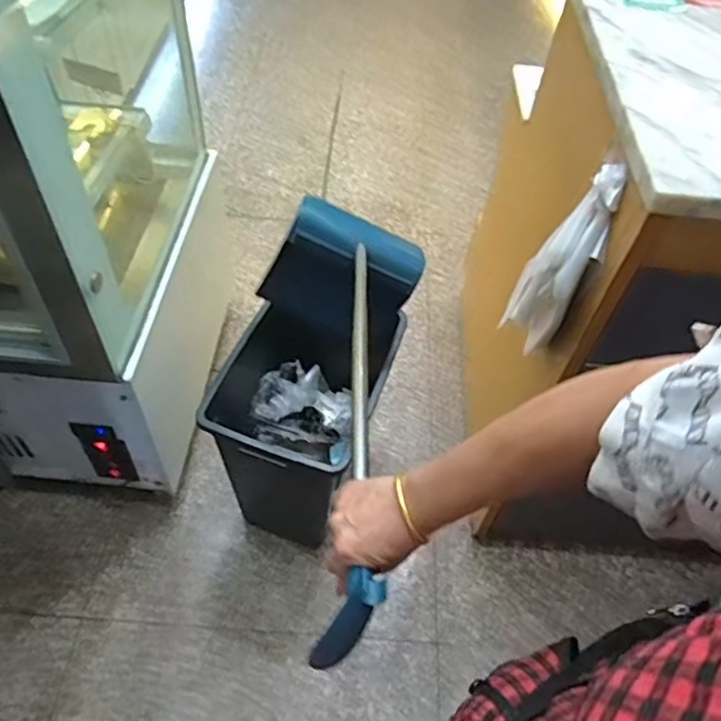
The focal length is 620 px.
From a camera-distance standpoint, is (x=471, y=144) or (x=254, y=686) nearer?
(x=254, y=686)

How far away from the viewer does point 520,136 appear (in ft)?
3.985

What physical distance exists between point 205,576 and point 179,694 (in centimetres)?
22.1

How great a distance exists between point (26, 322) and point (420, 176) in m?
1.617

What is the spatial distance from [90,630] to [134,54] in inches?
70.04

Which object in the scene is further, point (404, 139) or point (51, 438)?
point (404, 139)

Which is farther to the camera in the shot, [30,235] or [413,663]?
[413,663]

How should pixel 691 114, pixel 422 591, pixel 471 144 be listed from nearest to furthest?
pixel 691 114, pixel 422 591, pixel 471 144

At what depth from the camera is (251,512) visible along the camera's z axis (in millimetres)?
1372

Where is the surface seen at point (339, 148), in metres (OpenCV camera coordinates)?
(-0.081, -0.815, 2.371)

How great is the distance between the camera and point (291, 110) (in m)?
2.581

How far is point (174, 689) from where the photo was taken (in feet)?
3.783

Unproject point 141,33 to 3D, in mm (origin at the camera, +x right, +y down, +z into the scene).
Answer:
(-718, -1072, 2025)

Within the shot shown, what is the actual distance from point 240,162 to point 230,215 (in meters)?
0.372

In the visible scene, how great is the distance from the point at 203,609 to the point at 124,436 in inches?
15.36

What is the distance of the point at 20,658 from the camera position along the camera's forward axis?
1.174 metres

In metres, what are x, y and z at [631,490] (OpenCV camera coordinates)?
(0.146, 0.070, 0.332)

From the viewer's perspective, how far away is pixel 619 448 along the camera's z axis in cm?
33.2

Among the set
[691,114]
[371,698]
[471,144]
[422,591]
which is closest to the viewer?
[691,114]

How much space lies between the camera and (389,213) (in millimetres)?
2111

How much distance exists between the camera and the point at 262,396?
1.255 metres

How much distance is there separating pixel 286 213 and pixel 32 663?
1444 mm

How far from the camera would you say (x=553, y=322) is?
85.6 centimetres
